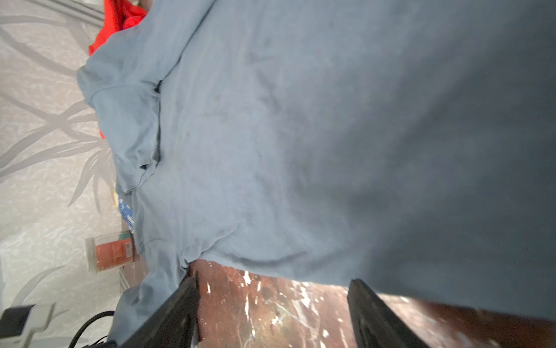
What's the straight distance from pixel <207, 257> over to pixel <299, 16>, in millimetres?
Straight line: 236 mm.

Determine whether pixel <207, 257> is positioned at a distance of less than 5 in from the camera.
No

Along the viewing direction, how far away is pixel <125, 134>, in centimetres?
Pixel <125, 134> sits about 36.3 cm away.

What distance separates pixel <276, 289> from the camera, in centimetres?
Maybe 16.0 cm.

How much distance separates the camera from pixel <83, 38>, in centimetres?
It's 57.9 cm away.

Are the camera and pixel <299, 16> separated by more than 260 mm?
No

